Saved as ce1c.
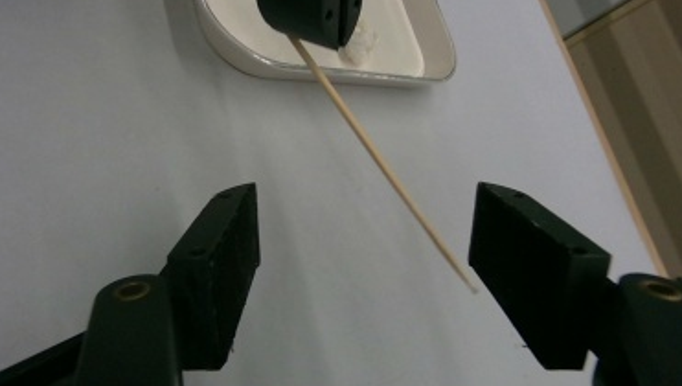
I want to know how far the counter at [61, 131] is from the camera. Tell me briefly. The counter at [61, 131] sits 112 millimeters from the camera.
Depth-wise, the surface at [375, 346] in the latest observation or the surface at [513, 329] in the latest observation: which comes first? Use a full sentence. Between the surface at [375, 346] in the latest observation and the surface at [513, 329] in the latest observation, the lens is nearest to the surface at [375, 346] in the latest observation.
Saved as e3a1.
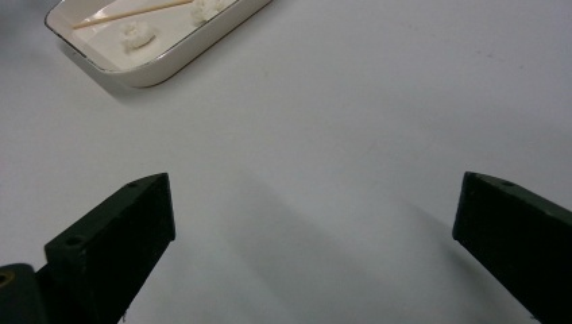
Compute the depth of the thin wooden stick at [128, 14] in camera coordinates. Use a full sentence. In camera coordinates, the thin wooden stick at [128, 14] has a depth of 238 millimeters.
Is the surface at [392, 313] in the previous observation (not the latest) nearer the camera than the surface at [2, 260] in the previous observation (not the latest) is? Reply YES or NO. NO
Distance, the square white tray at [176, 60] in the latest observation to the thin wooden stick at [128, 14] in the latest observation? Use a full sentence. distance from the square white tray at [176, 60] in the latest observation to the thin wooden stick at [128, 14] in the latest observation is roughly 106 millimeters
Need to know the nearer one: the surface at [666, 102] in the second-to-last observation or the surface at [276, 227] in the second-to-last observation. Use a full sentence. Between the surface at [666, 102] in the second-to-last observation and the surface at [276, 227] in the second-to-last observation, the one closer to the camera is the surface at [276, 227] in the second-to-last observation.
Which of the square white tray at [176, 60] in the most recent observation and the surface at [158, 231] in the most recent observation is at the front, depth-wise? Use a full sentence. Between the square white tray at [176, 60] in the most recent observation and the surface at [158, 231] in the most recent observation, the one closer to the camera is the surface at [158, 231] in the most recent observation.
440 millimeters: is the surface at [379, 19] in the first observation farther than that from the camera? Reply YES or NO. NO
